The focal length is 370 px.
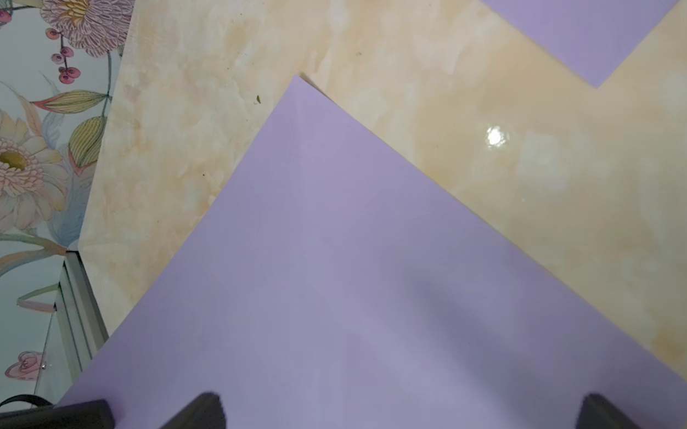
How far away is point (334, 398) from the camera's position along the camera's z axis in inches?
6.20

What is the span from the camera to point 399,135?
15.0cm

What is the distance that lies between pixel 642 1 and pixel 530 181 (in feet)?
0.179

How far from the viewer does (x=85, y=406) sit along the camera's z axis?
0.181 m

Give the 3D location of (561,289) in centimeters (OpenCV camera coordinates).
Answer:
(6.4, 2.1, 9.9)

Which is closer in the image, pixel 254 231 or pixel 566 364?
pixel 566 364

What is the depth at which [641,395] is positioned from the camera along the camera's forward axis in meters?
0.083

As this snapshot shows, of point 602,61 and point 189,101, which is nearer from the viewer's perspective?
point 602,61

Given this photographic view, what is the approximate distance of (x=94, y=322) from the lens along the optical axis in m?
0.435

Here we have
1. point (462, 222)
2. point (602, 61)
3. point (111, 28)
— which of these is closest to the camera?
point (602, 61)

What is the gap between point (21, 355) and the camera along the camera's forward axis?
56.1 cm

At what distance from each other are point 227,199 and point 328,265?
0.102 m

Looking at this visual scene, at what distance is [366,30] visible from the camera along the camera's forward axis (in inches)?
6.68

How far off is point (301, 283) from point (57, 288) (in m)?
0.512

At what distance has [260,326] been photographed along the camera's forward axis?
0.201m

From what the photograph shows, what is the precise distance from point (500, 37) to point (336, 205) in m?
0.092

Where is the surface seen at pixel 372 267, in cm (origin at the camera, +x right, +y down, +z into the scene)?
(1.3, 2.0, 15.0)

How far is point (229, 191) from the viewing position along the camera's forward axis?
242 mm

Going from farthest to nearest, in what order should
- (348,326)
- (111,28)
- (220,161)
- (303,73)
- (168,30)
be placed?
(111,28) > (168,30) > (220,161) > (303,73) > (348,326)

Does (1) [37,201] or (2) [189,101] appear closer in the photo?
(2) [189,101]

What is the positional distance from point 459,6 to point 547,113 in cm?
5.6

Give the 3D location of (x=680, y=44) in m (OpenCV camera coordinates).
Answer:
(0.088, -0.041, 0.083)

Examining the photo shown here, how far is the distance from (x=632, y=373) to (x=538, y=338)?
0.024m
